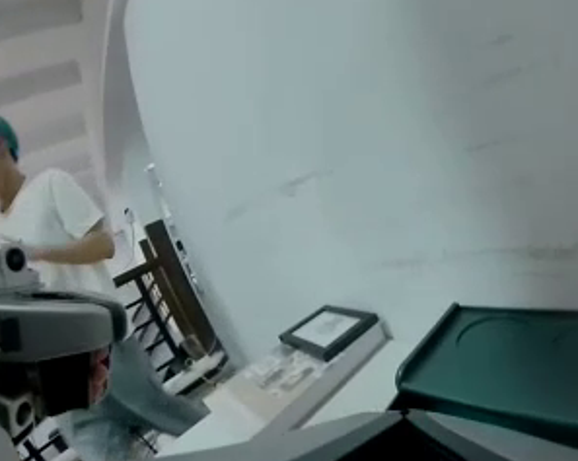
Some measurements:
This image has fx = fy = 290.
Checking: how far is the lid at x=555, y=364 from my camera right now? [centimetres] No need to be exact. Approximately 15 centimetres.
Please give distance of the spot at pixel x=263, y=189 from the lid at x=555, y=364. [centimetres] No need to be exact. ~55 centimetres
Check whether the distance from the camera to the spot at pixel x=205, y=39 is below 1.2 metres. Yes
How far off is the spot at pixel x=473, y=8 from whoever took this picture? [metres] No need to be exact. Looks like 0.20 metres.
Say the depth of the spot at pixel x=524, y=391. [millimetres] Around 150 millimetres.
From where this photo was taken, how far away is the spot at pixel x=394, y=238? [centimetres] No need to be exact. The depth is 36 centimetres.
